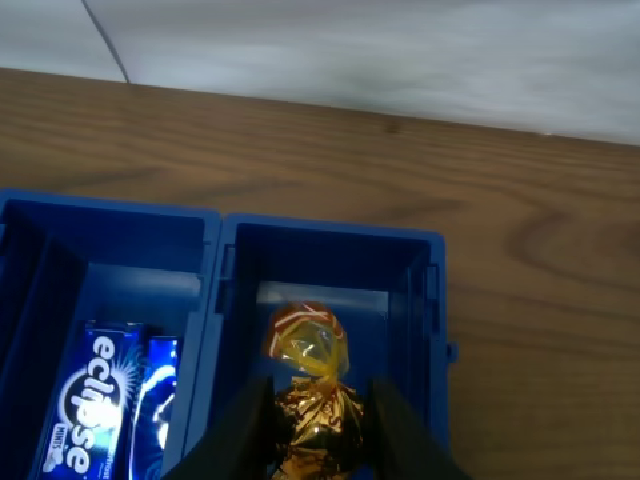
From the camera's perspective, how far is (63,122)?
0.980ft

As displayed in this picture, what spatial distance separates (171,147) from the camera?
0.298 meters

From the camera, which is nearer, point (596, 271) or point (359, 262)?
point (359, 262)

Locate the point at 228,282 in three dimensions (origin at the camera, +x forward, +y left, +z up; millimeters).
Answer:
(187, 39, -18)

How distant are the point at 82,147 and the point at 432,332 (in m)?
0.254

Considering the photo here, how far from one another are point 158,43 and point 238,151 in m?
0.080

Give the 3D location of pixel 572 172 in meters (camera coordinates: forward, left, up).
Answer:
(0.315, -0.185, 0.049)

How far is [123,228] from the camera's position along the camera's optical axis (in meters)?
0.208

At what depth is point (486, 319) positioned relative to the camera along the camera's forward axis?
0.271 meters

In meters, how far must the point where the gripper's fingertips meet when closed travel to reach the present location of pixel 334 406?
0.012

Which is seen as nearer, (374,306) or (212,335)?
(212,335)

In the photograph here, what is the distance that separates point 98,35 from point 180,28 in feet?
0.178

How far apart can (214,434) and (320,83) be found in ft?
0.844

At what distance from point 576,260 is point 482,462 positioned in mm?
147

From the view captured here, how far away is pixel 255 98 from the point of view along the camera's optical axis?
12.42 inches

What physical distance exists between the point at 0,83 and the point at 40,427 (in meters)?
0.234

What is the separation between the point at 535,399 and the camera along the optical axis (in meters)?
0.255

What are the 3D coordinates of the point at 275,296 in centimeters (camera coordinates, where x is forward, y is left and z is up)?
(26.1, 2.6, -3.4)

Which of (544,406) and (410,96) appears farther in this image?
(410,96)

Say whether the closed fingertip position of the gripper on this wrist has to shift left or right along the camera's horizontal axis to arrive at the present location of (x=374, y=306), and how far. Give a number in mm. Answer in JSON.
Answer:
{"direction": "right", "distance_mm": 31}

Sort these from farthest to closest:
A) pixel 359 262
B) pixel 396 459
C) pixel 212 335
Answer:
pixel 359 262
pixel 212 335
pixel 396 459

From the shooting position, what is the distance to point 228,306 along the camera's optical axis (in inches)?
7.35

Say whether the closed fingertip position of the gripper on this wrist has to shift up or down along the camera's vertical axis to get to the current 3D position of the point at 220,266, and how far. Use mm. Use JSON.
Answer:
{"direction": "up", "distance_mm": 20}

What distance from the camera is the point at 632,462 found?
24.6cm

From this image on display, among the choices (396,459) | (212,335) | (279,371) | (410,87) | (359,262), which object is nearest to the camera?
(396,459)

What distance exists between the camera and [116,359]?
0.218 meters

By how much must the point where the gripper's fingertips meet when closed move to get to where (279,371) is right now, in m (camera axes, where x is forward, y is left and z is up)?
(0.147, 0.025, -0.043)
